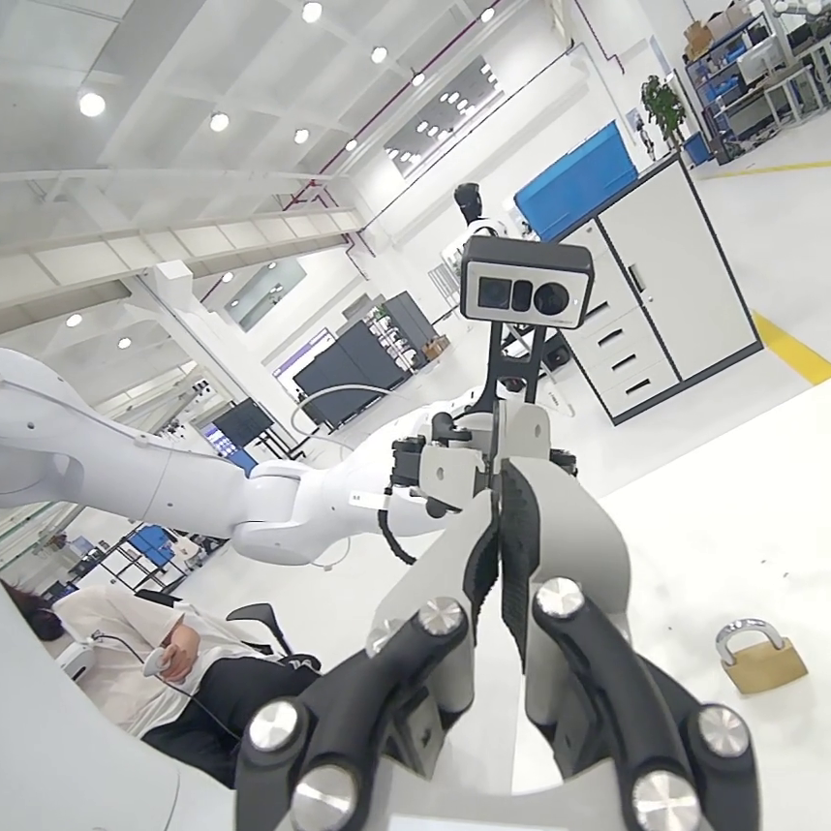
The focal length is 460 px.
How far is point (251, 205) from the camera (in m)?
6.018
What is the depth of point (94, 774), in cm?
30.0
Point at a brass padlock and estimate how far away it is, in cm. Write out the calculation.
Location: (766, 665)
Opposite edges: (724, 671), (787, 639)
Apparent size = sqrt((787 - 724)^2 + (671 - 639)^2) = 71 px
True size: about 4.5 cm
Distance from the camera = focal length * true size / apparent size = 460 * 4.5 / 71 = 29.2 cm
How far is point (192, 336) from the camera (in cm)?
523.2
